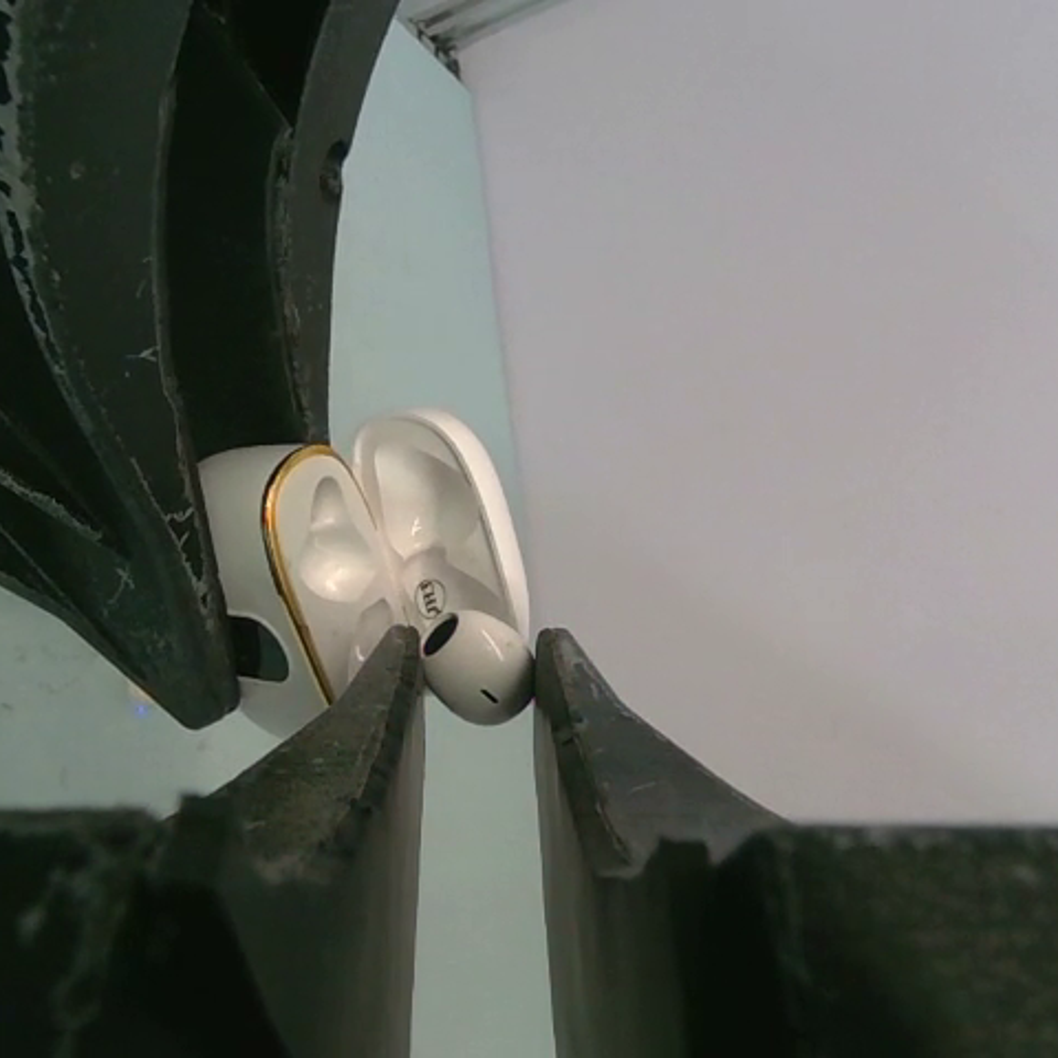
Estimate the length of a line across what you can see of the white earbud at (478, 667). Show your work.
Physical span ≈ 1.6 cm
Endpoints: (478, 611), (478, 724)
Span in pixels = 724 − 611 = 113 px
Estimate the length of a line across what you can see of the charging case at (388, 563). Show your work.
Physical span ≈ 4.5 cm
Endpoints: (228, 599), (516, 535)
Span in pixels = √((516 − 228)² + (599 − 535)²) = 295 px
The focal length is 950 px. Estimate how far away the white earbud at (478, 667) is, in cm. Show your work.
Distance from the camera = focal length × physical span / span in pixels = 950 × 1.6 / 113 = 13.5 cm
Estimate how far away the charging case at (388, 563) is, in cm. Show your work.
Distance from the camera = focal length × physical span / span in pixels = 950 × 4.5 / 295 = 14.5 cm
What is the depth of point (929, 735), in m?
0.648
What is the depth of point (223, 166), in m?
0.128
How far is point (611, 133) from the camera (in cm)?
80.3
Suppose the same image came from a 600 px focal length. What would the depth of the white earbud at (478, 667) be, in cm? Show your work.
Distance from the camera = focal length × physical span / span in pixels = 600 × 1.6 / 113 = 8.5 cm
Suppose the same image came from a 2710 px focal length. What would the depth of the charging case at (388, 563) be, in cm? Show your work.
Distance from the camera = focal length × physical span / span in pixels = 2710 × 4.5 / 295 = 41.3 cm
